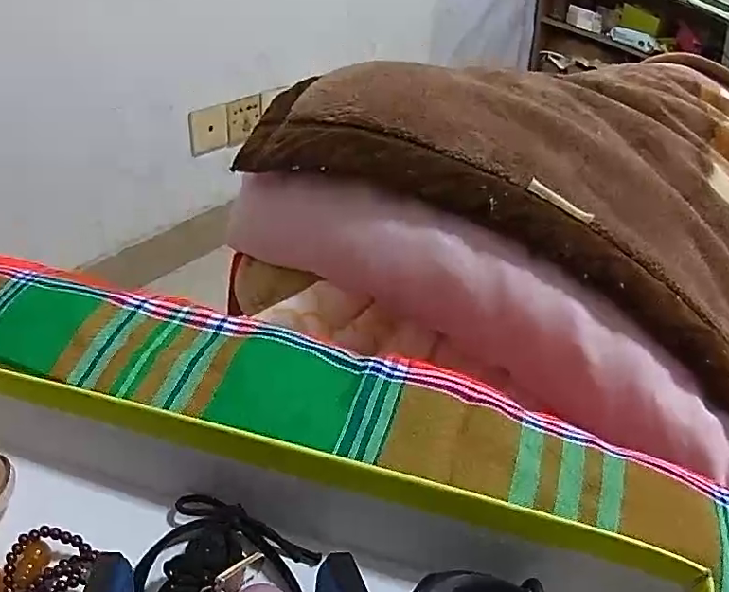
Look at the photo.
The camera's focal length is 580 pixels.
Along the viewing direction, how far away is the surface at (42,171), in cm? roughly 82.1cm
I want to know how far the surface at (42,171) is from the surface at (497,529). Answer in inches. roughly 35.9in
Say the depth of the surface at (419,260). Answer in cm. roughly 32.1cm
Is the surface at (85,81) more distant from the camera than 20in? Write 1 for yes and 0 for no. 1
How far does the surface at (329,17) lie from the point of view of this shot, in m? roughly 1.196m
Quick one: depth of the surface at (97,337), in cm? roughly 20.5cm
